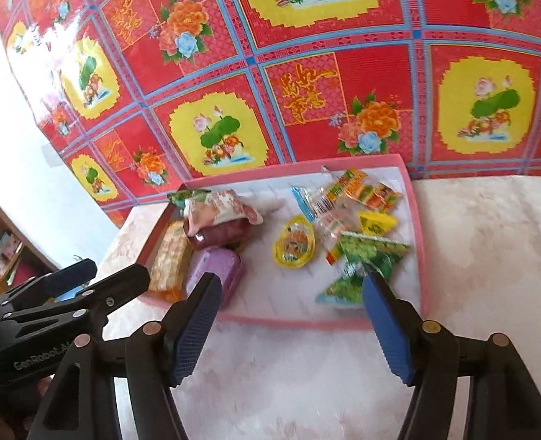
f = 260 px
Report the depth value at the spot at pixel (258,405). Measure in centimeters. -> 15.5 cm
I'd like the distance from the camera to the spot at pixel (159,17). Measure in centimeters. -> 17.4 cm
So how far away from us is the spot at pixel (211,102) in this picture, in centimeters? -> 24.3 cm
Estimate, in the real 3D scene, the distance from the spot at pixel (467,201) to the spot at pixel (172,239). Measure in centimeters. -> 31.7 cm
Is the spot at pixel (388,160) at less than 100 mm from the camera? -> no
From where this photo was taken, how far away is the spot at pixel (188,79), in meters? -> 0.225 m
